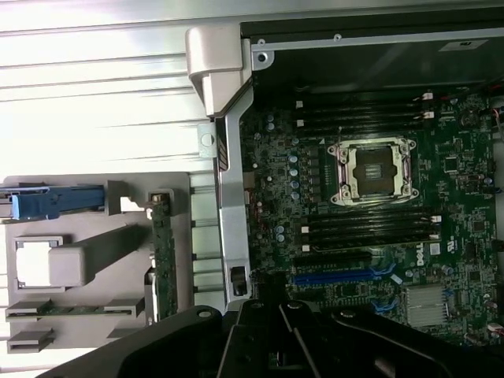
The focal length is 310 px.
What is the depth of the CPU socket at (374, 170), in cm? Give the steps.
Real size ≈ 8.4 cm
Opposite edges: (337, 173), (410, 169)
Apparent size = √((410 − 337)² + (173 − 169)²) = 73 px
Distance = focal length × real size / apparent size = 310 × 8.4 / 73 = 35.7 cm
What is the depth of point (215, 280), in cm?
37.3
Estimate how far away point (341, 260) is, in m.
0.35
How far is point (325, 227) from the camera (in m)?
0.35
